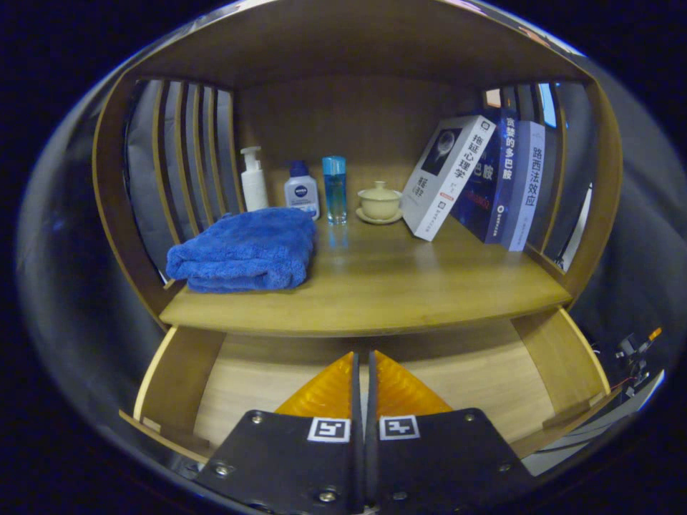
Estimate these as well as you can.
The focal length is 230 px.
| measured distance the spot at pixel 220,404 to the white pump bottle seen at 254,179 (inches) | 16.6 |
| depth reading for the wooden drawer seen at 549,353 (inches) | 7.9 |
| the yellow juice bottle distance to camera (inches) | no yellow juice bottle in view |
| the spot at pixel 440,390 observed depth (inches) | 9.0 |
| the spot at pixel 316,172 to the folded blue towel seen at 245,249 dist (inches) | 11.5 |
| depth at the spot at pixel 512,371 (inches) | 8.9 |
